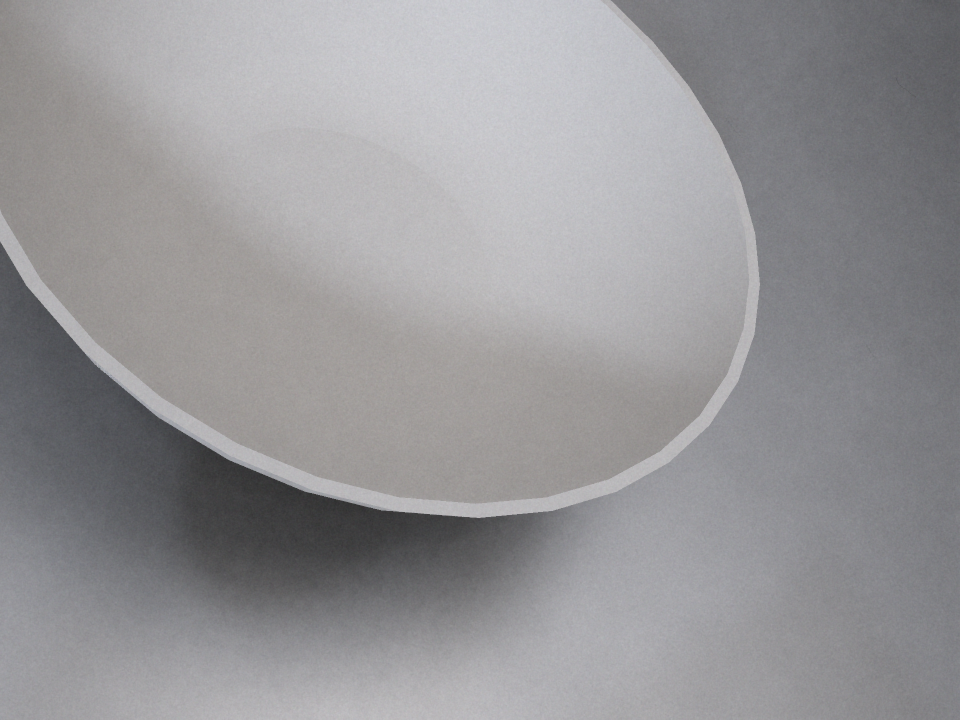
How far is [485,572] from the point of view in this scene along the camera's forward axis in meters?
0.301

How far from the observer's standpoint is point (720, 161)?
0.339 meters

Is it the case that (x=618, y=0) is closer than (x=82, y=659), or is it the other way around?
(x=82, y=659)

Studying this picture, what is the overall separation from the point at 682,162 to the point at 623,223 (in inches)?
0.88

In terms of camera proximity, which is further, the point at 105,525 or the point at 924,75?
the point at 924,75

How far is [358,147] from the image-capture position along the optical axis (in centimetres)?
35.1

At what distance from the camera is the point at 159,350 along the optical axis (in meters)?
0.284

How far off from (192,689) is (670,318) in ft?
0.478

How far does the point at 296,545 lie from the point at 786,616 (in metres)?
0.127

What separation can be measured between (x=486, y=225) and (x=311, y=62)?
0.212 ft

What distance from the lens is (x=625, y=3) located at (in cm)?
44.2

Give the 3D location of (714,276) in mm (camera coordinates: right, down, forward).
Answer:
(59, -21, 327)

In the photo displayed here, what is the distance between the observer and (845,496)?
358 millimetres

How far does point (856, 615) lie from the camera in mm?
337

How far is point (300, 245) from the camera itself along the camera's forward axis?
325 mm

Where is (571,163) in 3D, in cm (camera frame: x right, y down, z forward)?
(2.5, -5.4, 35.9)

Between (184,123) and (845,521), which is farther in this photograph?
(845,521)

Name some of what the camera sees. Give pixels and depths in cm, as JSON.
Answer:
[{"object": "bowl", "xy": [383, 237], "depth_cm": 33.8}]
